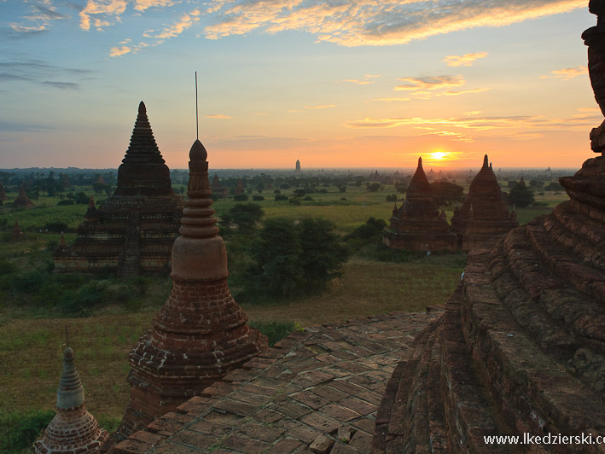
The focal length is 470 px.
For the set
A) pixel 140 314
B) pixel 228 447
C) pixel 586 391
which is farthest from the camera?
pixel 140 314

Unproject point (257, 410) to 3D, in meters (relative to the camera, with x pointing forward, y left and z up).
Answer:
(4.34, 0.42, -1.68)

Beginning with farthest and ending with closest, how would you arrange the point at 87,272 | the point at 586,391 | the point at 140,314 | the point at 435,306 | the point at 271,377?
the point at 87,272 > the point at 140,314 > the point at 435,306 > the point at 271,377 > the point at 586,391

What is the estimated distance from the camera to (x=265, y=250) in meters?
18.2

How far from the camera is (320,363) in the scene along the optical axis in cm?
553

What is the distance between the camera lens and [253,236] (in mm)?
27724

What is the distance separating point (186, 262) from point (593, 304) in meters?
4.47

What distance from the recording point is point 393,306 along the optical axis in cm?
1522

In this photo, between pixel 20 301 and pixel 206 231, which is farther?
pixel 20 301

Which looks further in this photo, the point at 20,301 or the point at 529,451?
the point at 20,301

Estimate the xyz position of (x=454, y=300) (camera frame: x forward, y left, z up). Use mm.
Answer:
(3727, -1183, -575)

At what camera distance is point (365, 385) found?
4.94m

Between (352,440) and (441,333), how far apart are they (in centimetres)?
129

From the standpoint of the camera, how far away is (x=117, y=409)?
896 cm

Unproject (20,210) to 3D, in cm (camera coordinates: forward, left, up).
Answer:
(4838, 2910, 172)

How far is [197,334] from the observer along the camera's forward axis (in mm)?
5443

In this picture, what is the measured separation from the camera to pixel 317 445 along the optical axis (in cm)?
368

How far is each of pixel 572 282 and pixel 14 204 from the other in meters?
59.3

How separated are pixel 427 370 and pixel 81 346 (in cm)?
1117

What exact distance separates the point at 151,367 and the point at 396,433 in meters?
3.45

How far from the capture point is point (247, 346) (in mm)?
5721

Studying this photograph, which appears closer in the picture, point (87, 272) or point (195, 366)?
point (195, 366)

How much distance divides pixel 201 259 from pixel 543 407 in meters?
4.50
